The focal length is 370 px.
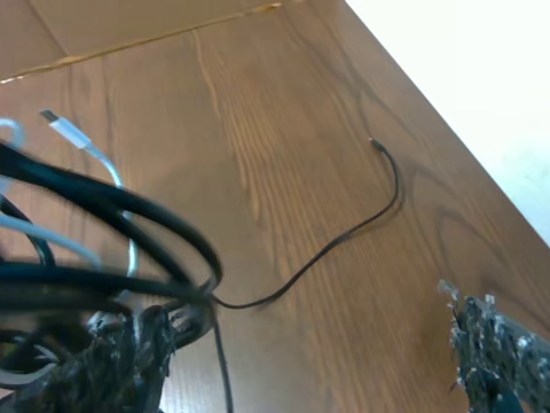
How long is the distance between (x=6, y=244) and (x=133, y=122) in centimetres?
27.8

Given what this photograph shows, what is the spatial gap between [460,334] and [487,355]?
0.047ft

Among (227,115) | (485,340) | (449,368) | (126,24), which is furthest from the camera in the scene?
(126,24)

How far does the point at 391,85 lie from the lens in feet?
2.184

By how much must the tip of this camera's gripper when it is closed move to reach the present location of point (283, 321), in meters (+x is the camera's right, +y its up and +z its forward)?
(0.004, -0.110, 0.374)

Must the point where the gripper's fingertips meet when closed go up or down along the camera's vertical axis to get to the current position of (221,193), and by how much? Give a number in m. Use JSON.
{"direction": "up", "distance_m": 0.055}

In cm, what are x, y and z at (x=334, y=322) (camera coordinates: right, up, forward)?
(7.4, -14.5, 45.9)

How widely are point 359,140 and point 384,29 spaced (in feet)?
0.865

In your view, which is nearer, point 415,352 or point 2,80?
point 415,352

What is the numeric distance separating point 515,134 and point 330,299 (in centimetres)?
32.6

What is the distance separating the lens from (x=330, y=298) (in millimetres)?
476

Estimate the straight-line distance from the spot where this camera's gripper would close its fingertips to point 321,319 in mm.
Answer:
388

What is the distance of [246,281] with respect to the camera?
0.504 metres

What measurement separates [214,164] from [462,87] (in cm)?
40.5

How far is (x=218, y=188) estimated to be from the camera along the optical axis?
1.938 feet

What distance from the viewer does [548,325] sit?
42.1cm

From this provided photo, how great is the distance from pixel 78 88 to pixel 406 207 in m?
0.668

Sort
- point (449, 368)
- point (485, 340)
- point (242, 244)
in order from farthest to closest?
point (242, 244) → point (449, 368) → point (485, 340)

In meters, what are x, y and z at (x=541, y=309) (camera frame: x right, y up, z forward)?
(0.330, -0.127, 0.431)

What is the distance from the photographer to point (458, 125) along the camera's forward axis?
57.5 centimetres

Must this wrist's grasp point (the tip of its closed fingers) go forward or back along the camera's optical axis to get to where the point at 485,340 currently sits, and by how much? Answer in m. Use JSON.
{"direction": "back", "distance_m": 0.019}

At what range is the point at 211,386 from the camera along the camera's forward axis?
0.442 m

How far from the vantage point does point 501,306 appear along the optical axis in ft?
1.444

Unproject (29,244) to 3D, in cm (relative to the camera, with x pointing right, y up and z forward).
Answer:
(-36.5, -5.7, 58.3)

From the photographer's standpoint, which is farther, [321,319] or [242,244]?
[242,244]

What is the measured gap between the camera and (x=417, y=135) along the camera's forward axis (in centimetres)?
59.7

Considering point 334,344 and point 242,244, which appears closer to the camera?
point 334,344
